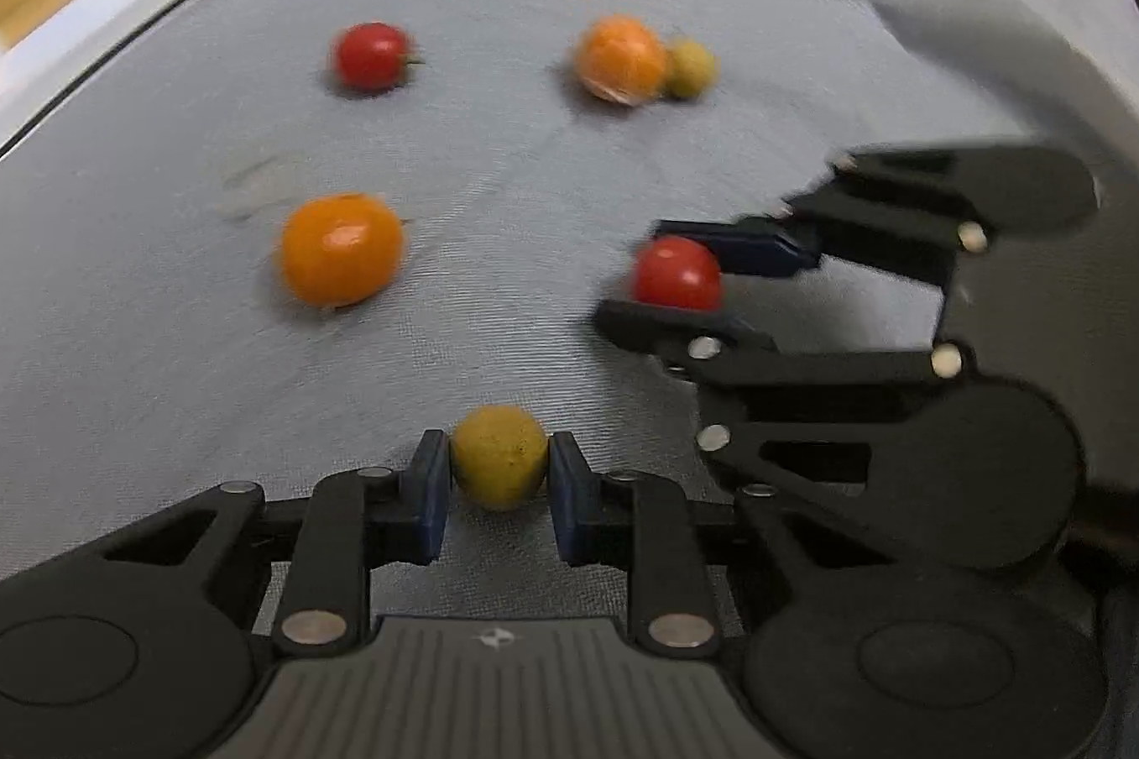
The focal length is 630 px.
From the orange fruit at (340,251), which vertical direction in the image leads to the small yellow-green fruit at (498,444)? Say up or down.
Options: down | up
down

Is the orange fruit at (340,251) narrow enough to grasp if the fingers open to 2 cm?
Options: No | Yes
No

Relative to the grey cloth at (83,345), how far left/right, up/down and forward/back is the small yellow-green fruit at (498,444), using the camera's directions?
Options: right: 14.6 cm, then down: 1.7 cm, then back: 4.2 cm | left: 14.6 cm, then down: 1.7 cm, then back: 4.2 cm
right: 14.6 cm, then down: 1.7 cm, then back: 4.2 cm

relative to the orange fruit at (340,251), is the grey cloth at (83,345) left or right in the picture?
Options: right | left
left

